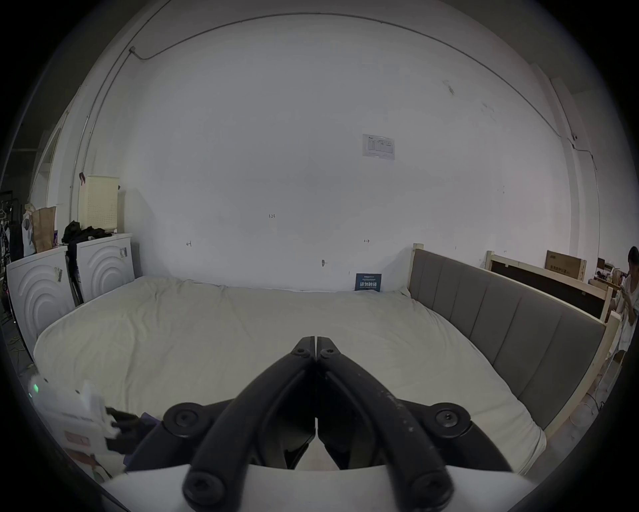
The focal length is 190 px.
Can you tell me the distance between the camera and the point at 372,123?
3.446ft

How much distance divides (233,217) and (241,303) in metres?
0.580

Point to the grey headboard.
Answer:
(512, 331)

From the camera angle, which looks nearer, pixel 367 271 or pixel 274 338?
pixel 274 338

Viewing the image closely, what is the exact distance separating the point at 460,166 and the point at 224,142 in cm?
176.5

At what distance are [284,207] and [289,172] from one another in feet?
0.737

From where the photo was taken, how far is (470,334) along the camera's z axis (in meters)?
0.525

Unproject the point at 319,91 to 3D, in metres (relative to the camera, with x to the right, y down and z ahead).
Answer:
(0.002, -1.154, 0.993)

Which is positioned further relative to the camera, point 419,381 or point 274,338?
point 274,338

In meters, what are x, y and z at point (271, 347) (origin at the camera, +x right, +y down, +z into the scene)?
(-0.169, 0.313, 0.595)

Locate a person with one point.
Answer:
(627,295)

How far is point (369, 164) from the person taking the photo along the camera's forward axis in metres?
1.107

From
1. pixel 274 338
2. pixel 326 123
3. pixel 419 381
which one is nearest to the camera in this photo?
pixel 419 381

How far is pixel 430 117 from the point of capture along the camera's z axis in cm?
103.0

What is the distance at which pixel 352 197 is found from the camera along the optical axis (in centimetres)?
114.4

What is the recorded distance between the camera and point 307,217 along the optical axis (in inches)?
45.69

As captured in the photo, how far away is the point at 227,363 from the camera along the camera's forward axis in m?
0.479

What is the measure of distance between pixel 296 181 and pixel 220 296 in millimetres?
822

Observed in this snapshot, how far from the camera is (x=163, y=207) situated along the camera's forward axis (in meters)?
1.110
